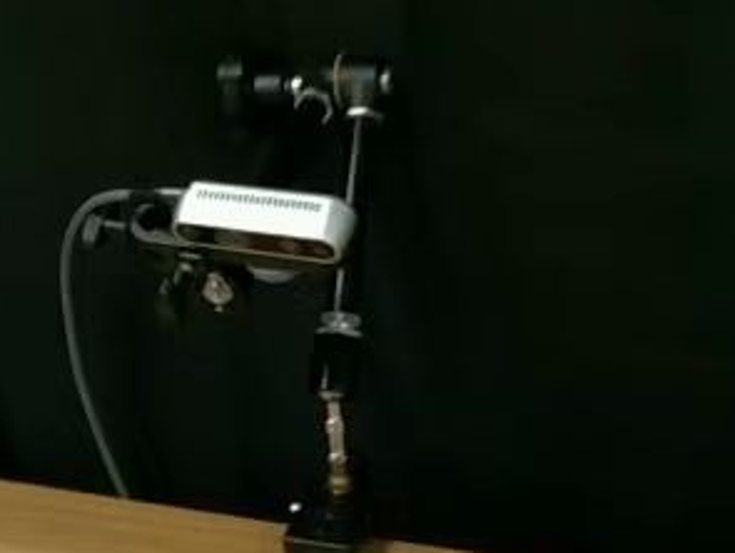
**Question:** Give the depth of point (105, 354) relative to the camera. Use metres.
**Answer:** 0.767m

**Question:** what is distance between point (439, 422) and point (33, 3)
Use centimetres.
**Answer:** 41.0cm

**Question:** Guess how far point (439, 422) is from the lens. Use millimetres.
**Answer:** 718mm

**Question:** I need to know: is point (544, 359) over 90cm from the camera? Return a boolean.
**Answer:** false

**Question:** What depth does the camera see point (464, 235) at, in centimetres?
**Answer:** 64.7cm

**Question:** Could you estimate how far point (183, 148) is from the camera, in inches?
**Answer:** 26.4in

